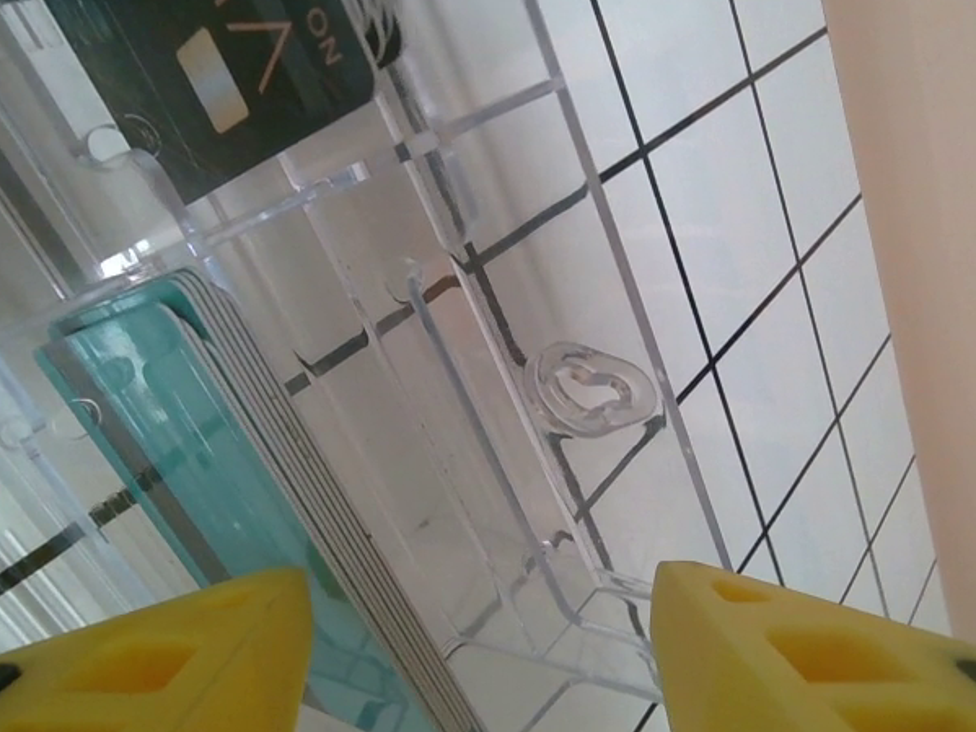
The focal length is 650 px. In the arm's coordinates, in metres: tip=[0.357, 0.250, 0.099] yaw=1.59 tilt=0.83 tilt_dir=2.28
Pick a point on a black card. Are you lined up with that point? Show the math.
Black card: pixel (215, 61)
Where the gripper would land if lowered vertically: (256, 512)
Gap right in the picture ~ -0.037 m
Gap up in the picture ~ 0.070 m
Picture right, in the arm's axes = (cos(yaw), sin(yaw)) = (cos(1.59), sin(1.59)) = (-0.019, 1.000)
Picture up, in the arm's axes = (-sin(yaw), cos(yaw)) = (-1.000, -0.019)
Move = gap right * picture right + gap up * picture up = -0.037 * (-0.019, 1.000) + 0.070 * (-1.000, -0.019) = (-0.069, -0.038) m
Target = tip + move = (0.357, 0.250) + (-0.069, -0.038) = (0.288, 0.212) m
Distance to move = sqrt((-0.069)**2 + (-0.038)**2) = 0.079 m
Lined up (within 0.02 m)? 0.079 >= 0.02, so no
